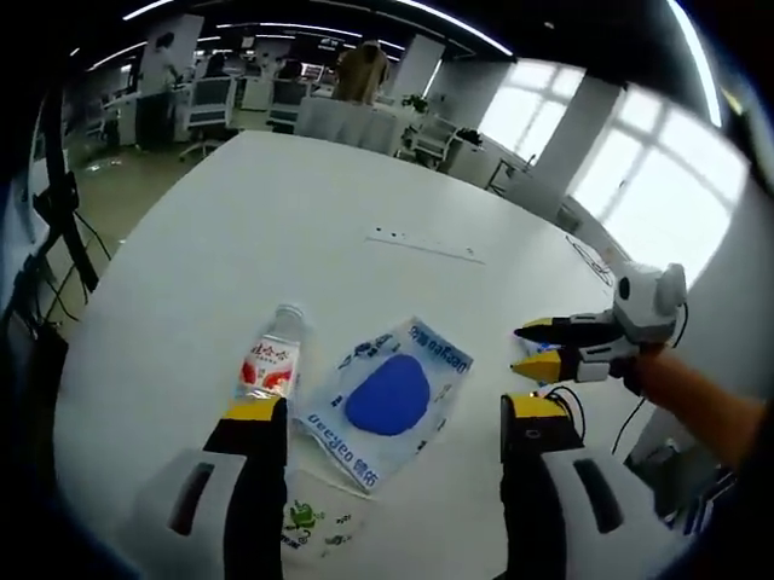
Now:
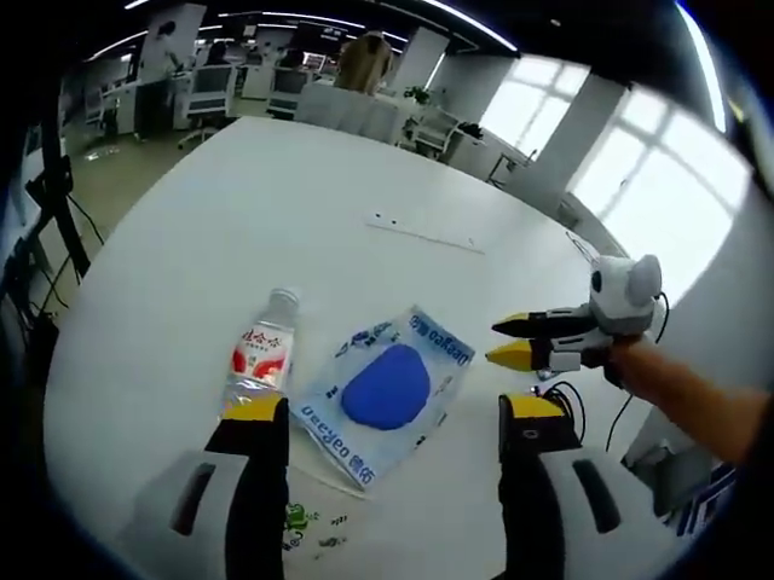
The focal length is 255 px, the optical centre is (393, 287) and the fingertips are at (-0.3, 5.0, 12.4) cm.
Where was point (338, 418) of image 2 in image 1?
[342, 425]
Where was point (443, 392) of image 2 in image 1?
[442, 398]
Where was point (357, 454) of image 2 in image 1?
[361, 459]
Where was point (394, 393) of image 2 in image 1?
[395, 400]
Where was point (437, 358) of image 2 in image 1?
[436, 366]
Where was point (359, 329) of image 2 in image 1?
[362, 341]
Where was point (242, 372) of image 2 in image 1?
[252, 383]
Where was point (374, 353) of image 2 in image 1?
[375, 363]
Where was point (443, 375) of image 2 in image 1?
[442, 382]
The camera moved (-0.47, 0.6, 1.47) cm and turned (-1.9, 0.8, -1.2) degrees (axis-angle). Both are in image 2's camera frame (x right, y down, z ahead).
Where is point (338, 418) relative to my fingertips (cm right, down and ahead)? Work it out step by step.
In image 1: (342, 425)
Lens distortion: too large to triangulate
Depth ≈ 20.6 cm
Right of the camera ≈ -5.0 cm
Down from the camera ≈ 11.9 cm
From the fingertips = (right, down, depth) − fingertips = (-5.0, 11.9, 20.6) − (-0.3, 5.0, 12.4) = (-4.7, 6.9, 8.2) cm
Between the fingers? no
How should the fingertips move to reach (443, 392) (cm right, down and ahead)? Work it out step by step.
In image 1: (442, 398)
Lens distortion: small
Corrected for the turn = (442, 398) rotated by (1.9, -0.8, 1.2) degrees = (435, 389)
Shift in x = 435 − 443 = -8 px, too small to triangulate
Depth ≈ 27.1 cm
Right of the camera ≈ 5.7 cm
Down from the camera ≈ 12.0 cm
From the fingertips = (right, down, depth) − fingertips = (5.7, 12.0, 27.1) − (-0.3, 5.0, 12.4) = (6.0, 7.0, 14.7) cm
Between the fingers? no
